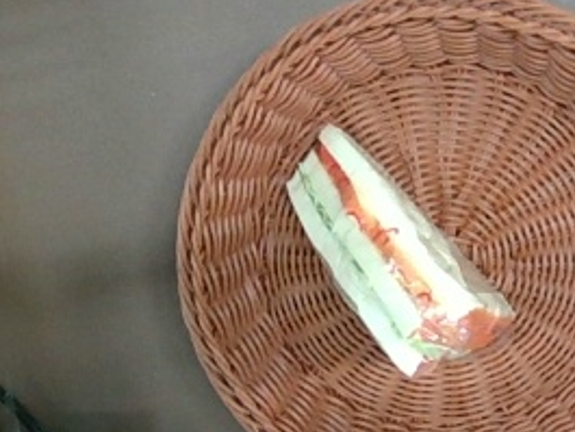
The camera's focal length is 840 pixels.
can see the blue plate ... No
